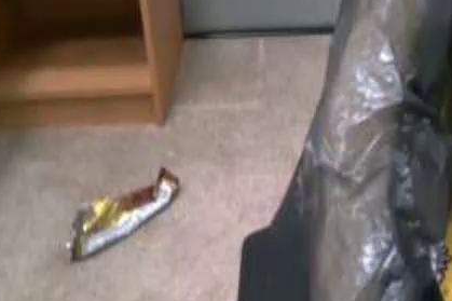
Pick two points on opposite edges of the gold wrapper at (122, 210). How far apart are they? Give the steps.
Real span ~ 18.8 cm
Endpoints: (70, 239), (178, 180)
Span in the image = sqrt((178 - 70)**2 + (239 - 180)**2) = 123 px
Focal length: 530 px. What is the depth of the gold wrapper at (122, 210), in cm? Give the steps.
Depth = focal length * real span / span in the image = 530 * 18.8 / 123 = 81.0 cm
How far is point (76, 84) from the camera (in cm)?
104.1
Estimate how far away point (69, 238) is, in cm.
84.0
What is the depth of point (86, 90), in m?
1.030
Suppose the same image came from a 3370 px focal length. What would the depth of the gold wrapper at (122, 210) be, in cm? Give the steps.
Depth = focal length * real span / span in the image = 3370 * 18.8 / 123 = 515.1 cm
